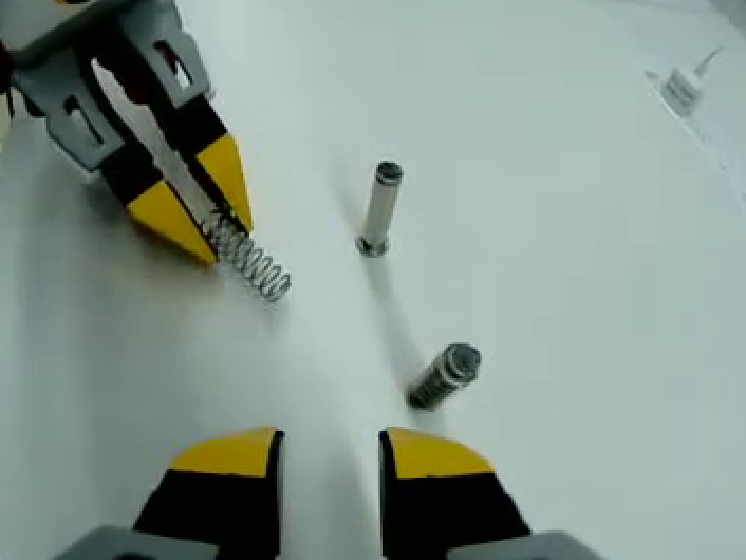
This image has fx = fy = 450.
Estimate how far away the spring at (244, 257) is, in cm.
21.7
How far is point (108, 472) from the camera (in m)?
0.155
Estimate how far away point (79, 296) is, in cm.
20.1
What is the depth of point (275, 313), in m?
0.205
